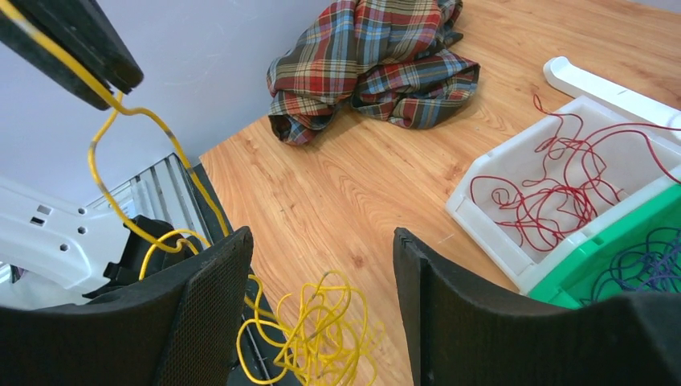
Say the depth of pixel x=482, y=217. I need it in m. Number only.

0.35

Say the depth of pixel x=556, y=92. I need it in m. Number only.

0.48

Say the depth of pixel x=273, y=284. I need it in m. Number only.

0.42

